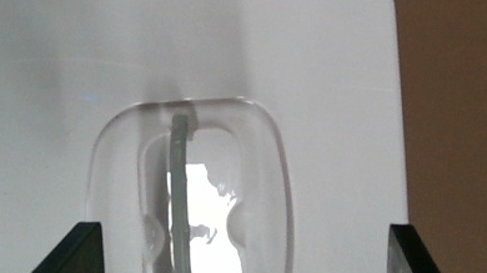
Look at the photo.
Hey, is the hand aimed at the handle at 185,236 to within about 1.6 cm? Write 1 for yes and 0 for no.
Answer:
0
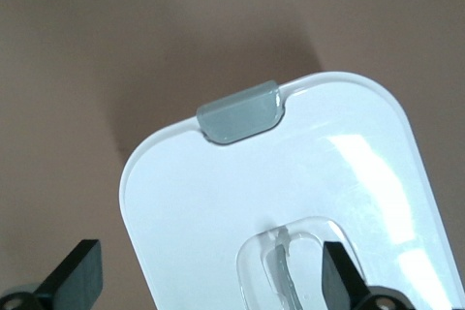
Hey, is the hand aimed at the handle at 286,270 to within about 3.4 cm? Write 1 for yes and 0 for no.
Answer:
0
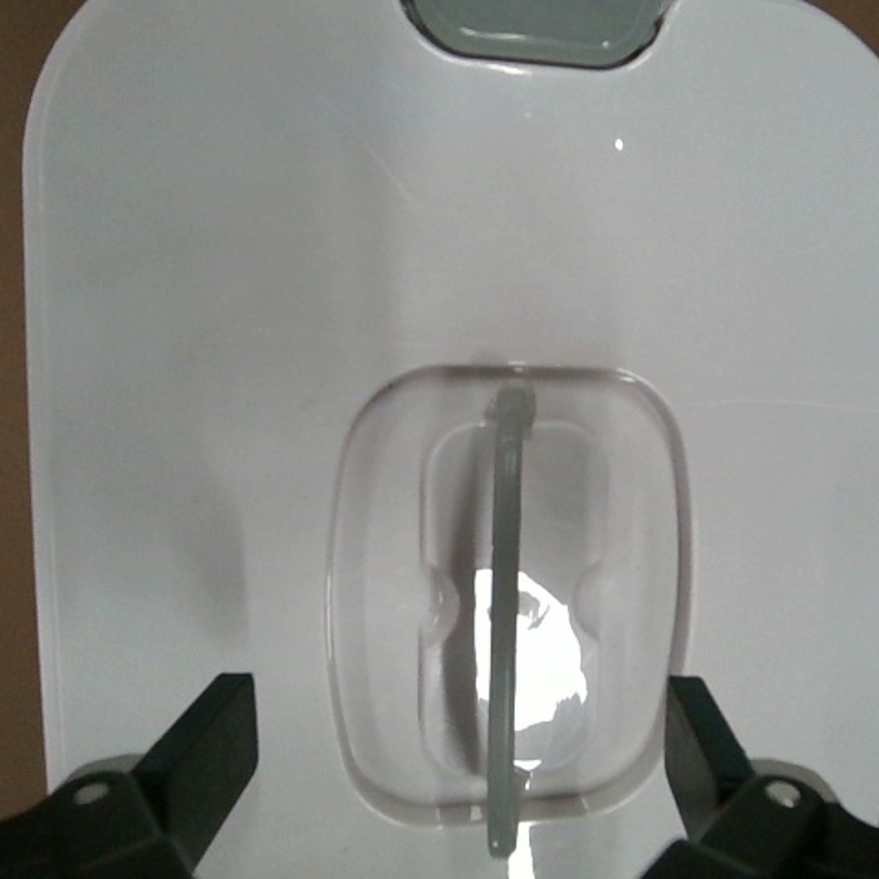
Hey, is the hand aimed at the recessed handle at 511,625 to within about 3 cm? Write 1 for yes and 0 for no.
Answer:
1
